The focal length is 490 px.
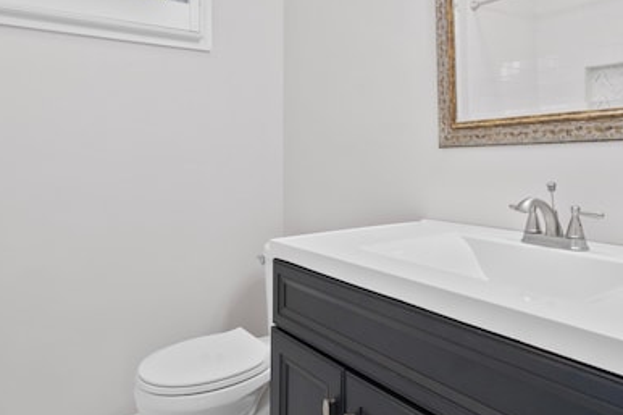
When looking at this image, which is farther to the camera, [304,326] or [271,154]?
[271,154]

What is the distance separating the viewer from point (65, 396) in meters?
1.87

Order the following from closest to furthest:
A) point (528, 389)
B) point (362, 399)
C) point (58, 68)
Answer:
1. point (528, 389)
2. point (362, 399)
3. point (58, 68)

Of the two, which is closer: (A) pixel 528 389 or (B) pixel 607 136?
(A) pixel 528 389

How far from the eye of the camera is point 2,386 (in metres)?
1.77

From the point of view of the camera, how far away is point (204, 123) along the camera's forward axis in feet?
6.73

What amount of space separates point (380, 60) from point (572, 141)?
30.6 inches

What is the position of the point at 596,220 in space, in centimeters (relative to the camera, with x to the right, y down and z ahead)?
(69, 3, 114)

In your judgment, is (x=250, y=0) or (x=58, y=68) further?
(x=250, y=0)

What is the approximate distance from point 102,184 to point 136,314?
51cm

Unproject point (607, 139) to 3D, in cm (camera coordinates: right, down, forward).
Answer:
(69, -16, 108)

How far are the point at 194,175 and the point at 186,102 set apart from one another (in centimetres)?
30

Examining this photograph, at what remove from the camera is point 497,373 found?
723 millimetres

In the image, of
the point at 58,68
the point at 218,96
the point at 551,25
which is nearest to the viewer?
the point at 551,25

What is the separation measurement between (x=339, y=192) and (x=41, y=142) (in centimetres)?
107

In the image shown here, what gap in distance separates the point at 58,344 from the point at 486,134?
1613mm

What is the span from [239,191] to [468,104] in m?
1.12

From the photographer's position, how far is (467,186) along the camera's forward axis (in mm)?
1440

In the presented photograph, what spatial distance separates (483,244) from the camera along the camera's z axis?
3.98 feet

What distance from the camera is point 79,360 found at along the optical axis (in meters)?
1.89

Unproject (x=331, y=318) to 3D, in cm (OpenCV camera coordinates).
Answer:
(5, 23, 105)

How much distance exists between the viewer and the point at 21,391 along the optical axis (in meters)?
1.80

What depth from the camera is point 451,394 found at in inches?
31.5
